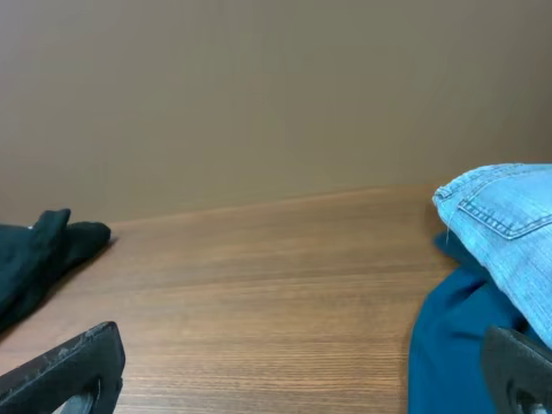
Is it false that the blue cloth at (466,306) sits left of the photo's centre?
yes
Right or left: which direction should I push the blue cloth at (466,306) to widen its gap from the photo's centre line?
right
